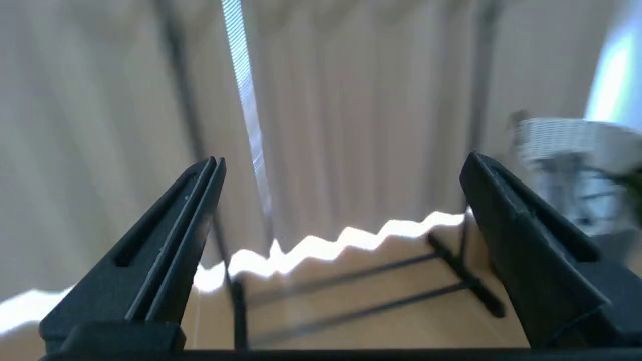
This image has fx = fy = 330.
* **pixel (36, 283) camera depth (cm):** 107.4
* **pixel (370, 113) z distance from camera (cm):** 107.5
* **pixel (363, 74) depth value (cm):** 101.5
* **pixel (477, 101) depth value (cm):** 116.4
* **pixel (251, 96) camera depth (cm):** 96.4
